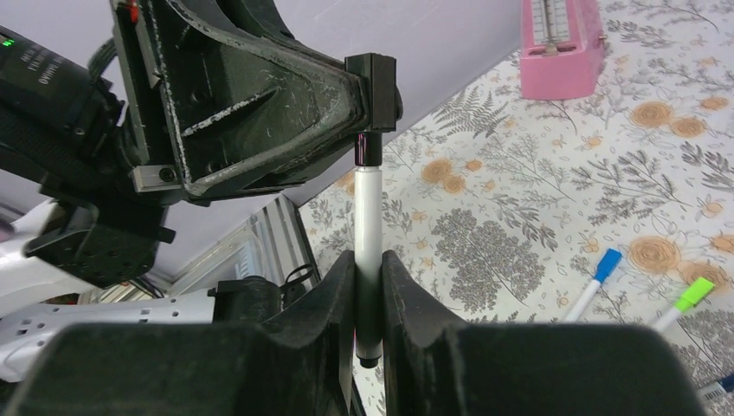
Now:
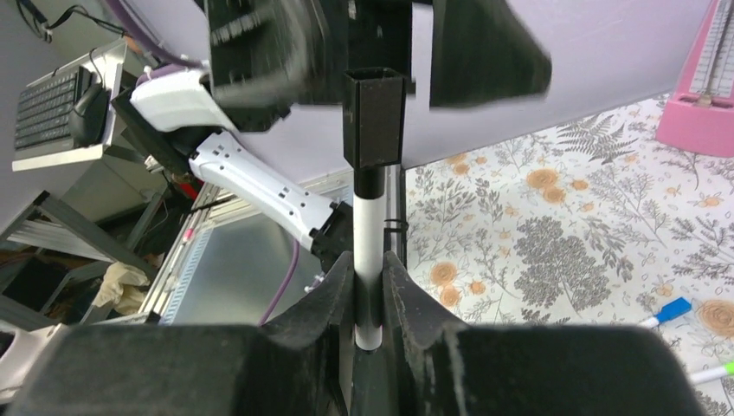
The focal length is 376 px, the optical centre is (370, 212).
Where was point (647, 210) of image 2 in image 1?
[544, 169]
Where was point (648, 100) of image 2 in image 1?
[502, 63]
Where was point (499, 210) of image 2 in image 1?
[407, 218]
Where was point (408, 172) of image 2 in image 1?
[302, 209]
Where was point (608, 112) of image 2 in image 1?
[472, 84]
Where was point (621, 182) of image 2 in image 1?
[509, 149]
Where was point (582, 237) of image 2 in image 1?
[496, 219]
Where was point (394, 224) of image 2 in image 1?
[304, 271]
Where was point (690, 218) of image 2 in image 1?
[583, 164]
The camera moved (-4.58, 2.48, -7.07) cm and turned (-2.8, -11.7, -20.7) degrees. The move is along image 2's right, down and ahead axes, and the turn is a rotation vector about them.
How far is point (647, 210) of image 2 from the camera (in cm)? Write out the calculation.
Same point in image 1: (544, 169)
Lens distortion: small
With the camera's turn undone = (544, 169) rotated by (2.8, 11.7, 20.7) degrees = (656, 232)
Parallax in y = 232 - 210 = 22 px
Pixels from centre = 232 - 212 = 20 px
Depth = (focal length · move down - pixels from centre · move ahead) / parallax = (376 · 2.48 - 20 · (-7.07)) / 22 = (932.48 - (-141.4)) / 22 = 1073.88 / 22 = 48.8 cm
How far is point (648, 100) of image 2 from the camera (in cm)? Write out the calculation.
Same point in image 1: (502, 63)
Lens distortion: small
With the camera's turn undone = (502, 63) rotated by (2.8, 11.7, 20.7) degrees = (655, 102)
Parallax in x = 655 - 648 = 7 px, too small to triangulate
Depth by eye ≈ 60.4 cm
